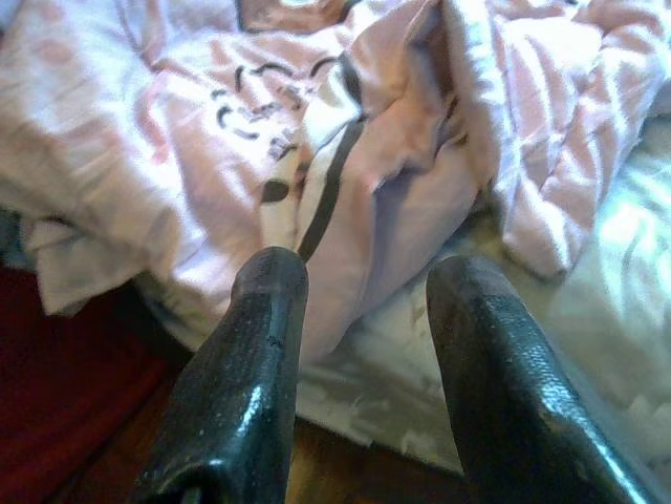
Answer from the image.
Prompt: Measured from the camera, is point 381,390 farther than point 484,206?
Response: Yes

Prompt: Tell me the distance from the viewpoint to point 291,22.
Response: Along the camera's viewing axis, point 291,22 is 42.1 cm out.

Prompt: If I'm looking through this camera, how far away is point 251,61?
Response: The depth at point 251,61 is 37.3 cm.

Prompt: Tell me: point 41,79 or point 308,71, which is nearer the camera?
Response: From the camera's viewpoint, the closer of point 41,79 and point 308,71 is point 41,79.

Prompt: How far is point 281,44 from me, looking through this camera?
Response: The camera's distance to point 281,44 comes out to 39.4 cm.

